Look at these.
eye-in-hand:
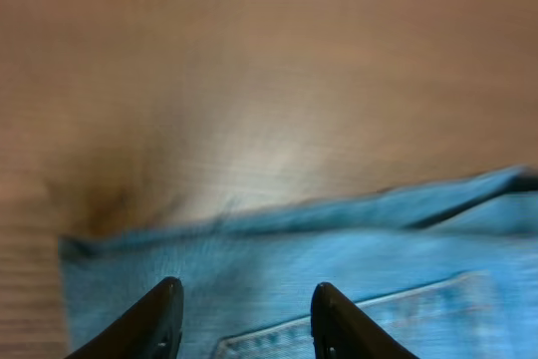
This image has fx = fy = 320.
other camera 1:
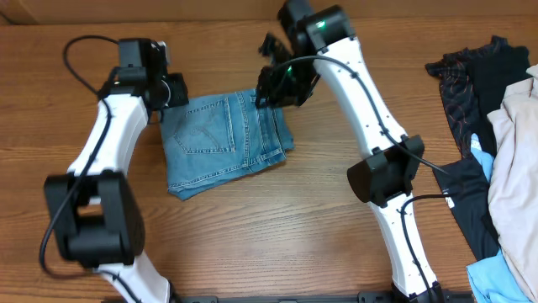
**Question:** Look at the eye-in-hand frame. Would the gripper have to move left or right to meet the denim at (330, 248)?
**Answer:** Right.

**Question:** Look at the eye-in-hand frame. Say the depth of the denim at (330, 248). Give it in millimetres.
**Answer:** 205 millimeters from the camera.

